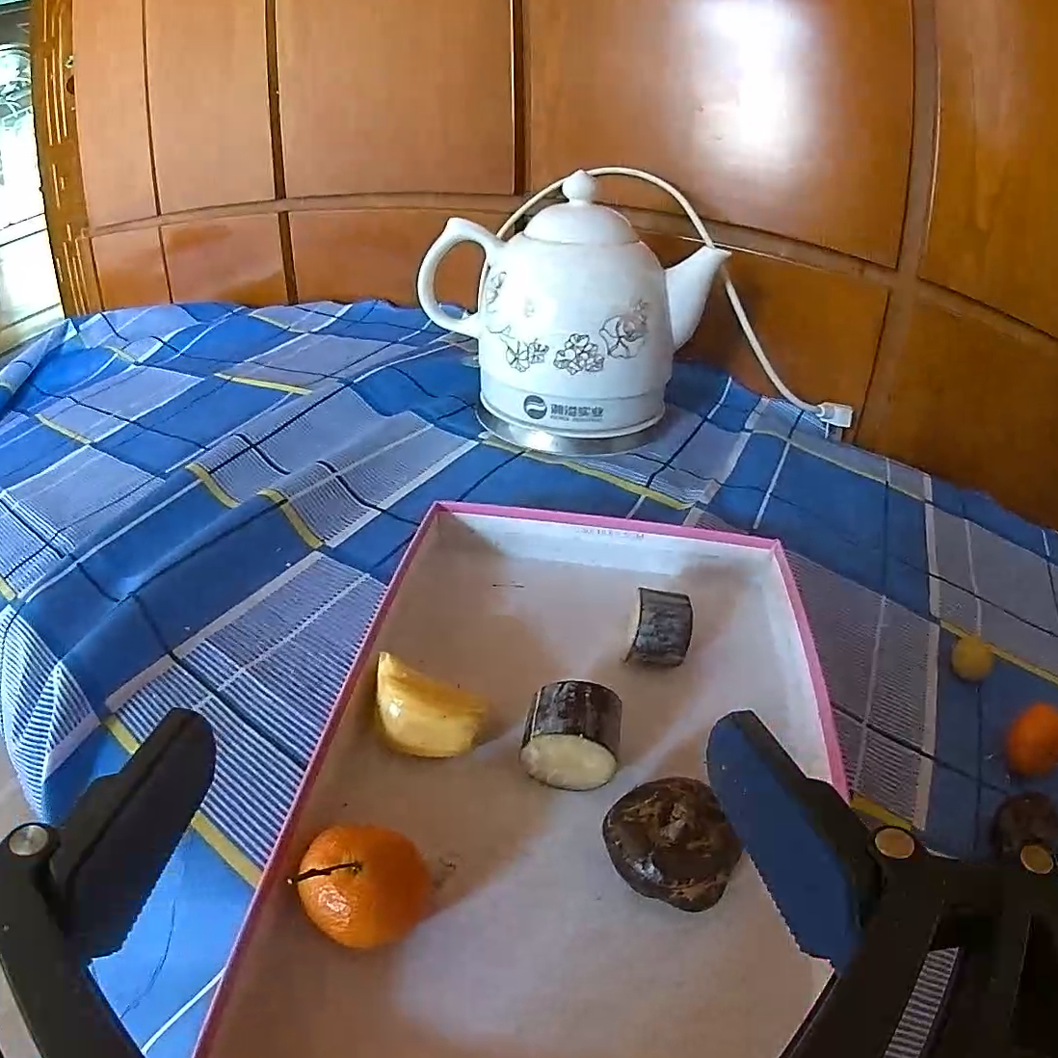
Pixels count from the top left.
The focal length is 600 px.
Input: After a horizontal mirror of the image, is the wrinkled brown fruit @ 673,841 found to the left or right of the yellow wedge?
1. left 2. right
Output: 1
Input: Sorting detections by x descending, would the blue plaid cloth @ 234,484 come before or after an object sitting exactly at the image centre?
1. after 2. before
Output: 1
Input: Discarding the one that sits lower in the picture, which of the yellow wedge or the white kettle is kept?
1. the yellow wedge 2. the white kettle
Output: 2
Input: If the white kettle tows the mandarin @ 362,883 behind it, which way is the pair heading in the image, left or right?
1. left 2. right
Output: 2
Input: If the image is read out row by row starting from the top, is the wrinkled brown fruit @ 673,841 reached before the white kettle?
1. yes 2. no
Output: 2
